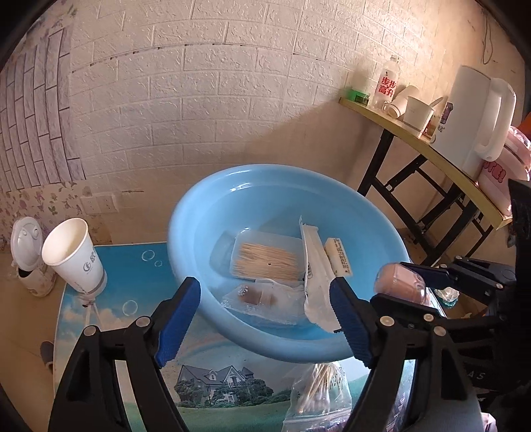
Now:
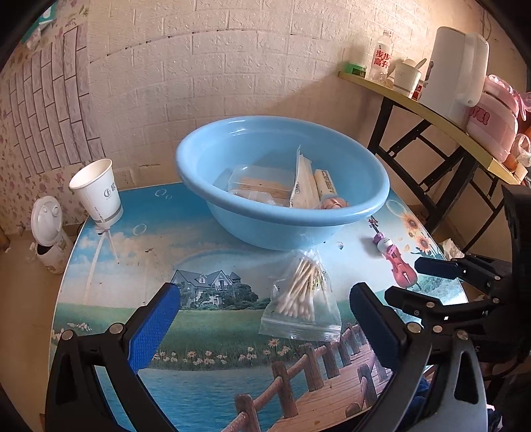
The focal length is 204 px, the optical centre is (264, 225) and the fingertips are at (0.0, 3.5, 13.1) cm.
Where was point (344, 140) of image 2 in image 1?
[359, 202]
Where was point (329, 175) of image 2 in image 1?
[342, 246]
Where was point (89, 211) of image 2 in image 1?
[69, 283]
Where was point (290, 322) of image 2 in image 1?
[309, 416]
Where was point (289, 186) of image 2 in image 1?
[297, 254]
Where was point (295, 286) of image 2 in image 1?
[312, 388]
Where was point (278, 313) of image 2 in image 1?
[299, 413]
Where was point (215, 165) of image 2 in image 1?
[213, 231]
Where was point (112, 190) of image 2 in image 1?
[92, 262]
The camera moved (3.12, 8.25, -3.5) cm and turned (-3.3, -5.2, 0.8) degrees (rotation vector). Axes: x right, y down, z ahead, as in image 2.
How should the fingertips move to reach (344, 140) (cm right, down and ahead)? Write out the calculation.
Match in image 1: (359, 202)
Lens distortion: too large to triangulate
Depth: about 28.1 cm
Right of the camera: about 12.3 cm
Down from the camera: about -13.2 cm
Offset = (right, down, depth) - fingertips = (12.3, -13.2, 28.1) - (0.0, 3.5, 13.1) = (12.3, -16.7, 15.0) cm
Between the fingers? no
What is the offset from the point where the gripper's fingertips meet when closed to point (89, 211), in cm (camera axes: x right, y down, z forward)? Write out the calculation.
Match in image 1: (69, 283)
Lens distortion: too large to triangulate
Depth: about 21.0 cm
Right of the camera: about -24.9 cm
Down from the camera: about -2.0 cm
Offset = (right, down, depth) - fingertips = (-24.9, -2.0, 21.0) - (0.0, 3.5, 13.1) = (-24.9, -5.5, 7.9) cm
Between the fingers? no
